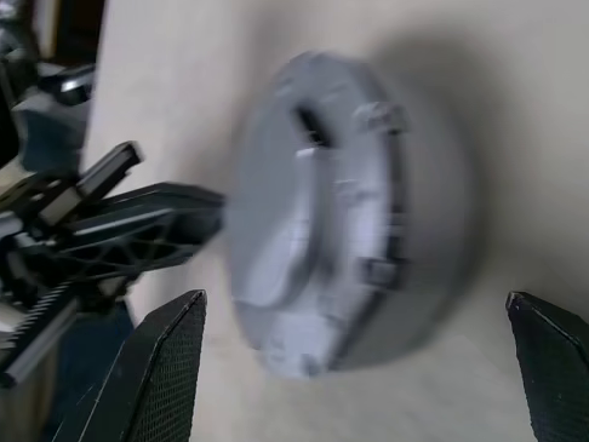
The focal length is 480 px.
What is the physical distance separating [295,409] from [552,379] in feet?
0.336

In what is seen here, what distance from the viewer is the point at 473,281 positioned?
4.21 inches

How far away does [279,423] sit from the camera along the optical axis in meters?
0.171

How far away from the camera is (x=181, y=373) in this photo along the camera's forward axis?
0.268 feet

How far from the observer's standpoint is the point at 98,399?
0.224 feet

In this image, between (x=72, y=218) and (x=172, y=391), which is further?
(x=72, y=218)

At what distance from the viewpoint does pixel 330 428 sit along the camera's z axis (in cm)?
14.6

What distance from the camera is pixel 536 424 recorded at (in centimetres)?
8.3

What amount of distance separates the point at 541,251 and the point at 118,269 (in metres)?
0.146

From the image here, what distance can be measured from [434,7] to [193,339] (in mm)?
105

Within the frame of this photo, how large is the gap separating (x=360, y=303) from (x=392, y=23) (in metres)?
0.093

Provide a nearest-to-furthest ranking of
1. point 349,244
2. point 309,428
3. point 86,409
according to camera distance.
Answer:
point 86,409 → point 349,244 → point 309,428

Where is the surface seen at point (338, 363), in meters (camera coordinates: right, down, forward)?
(0.009, 0.030, 0.099)

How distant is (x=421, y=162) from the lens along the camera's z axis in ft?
0.316

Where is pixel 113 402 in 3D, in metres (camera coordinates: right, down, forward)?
(-0.025, 0.026, 0.067)

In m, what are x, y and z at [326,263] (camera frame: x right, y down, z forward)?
(0.007, 0.009, 0.100)

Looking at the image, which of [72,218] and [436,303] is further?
[72,218]

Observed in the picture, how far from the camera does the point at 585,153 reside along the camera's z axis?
9.0 centimetres

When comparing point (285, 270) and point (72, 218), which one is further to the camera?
point (72, 218)

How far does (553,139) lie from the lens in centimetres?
9.6

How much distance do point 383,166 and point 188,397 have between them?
0.178ft

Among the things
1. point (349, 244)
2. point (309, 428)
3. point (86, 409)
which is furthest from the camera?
point (309, 428)

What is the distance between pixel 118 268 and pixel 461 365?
0.422 feet
